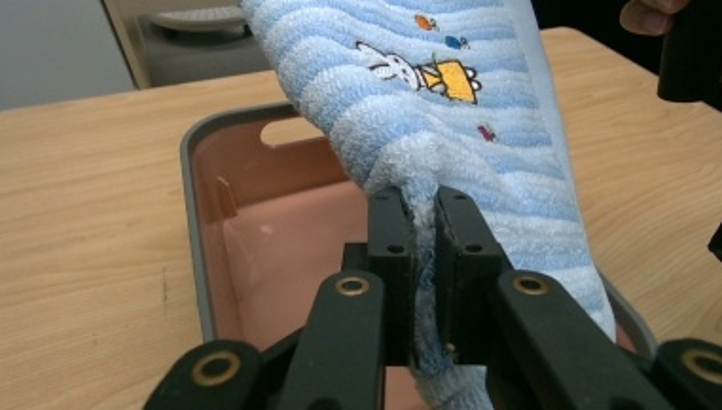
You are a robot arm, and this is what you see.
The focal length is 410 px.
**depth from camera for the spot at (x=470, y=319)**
The camera sees the spot at (x=470, y=319) at a depth of 8.1 cm.

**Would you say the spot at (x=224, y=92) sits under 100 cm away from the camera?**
yes

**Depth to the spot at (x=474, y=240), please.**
The z-distance from the camera to the spot at (x=474, y=240) is 8.3 cm.

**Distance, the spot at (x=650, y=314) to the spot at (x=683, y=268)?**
The direct distance between the spot at (x=650, y=314) and the spot at (x=683, y=268) works out to 6.4 cm.

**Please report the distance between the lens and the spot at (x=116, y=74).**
Relative to the camera, the spot at (x=116, y=74) sits at a depth of 129.9 cm.

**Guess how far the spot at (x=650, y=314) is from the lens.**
The camera sees the spot at (x=650, y=314) at a depth of 29.6 cm.

